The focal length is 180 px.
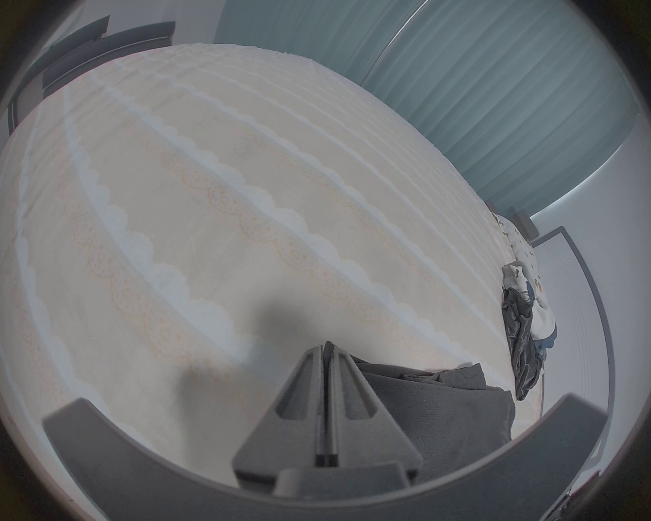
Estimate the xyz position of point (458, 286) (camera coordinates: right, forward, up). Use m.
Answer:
(0.174, 0.194, -0.033)

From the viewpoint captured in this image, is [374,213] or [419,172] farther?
[419,172]

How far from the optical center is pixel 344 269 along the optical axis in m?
0.122

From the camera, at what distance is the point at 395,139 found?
361mm

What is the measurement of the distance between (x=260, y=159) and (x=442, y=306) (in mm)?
222

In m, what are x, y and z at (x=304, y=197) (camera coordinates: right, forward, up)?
(-0.016, 0.133, 0.049)

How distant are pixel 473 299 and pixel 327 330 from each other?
0.792ft

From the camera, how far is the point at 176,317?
0.214 feet

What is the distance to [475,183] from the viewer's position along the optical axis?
103.8 cm

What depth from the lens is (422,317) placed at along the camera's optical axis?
138 millimetres

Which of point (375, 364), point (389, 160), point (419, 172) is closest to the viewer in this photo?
point (375, 364)

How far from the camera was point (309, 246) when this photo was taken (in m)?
0.116

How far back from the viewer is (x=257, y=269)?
95mm

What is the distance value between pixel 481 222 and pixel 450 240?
0.436 metres

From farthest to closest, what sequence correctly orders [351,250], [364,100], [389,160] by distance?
[364,100] → [389,160] → [351,250]

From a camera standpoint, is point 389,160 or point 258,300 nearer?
point 258,300

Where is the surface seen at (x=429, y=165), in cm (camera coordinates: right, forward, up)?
(29.2, 41.1, 26.7)

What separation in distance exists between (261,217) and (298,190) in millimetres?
43

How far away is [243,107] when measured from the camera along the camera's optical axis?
0.154 metres

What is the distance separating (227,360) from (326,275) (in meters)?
0.074

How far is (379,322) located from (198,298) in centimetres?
11.2

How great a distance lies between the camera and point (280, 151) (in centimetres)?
14.5

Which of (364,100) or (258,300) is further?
(364,100)
